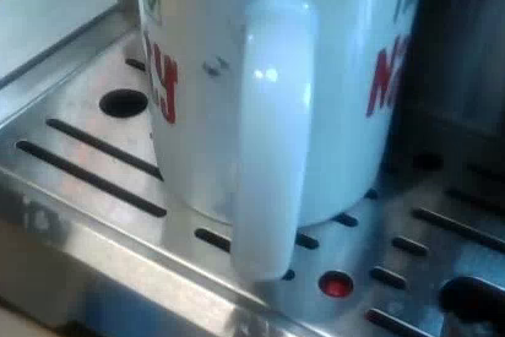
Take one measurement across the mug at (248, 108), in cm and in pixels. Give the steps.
Real size ~ 7.3 cm
Edge pixels: (151, 108), (391, 108)
Size in pixels = 391 - 151 = 240 px
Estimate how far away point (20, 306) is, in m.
0.274
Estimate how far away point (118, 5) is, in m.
0.354
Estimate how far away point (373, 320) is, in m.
0.220
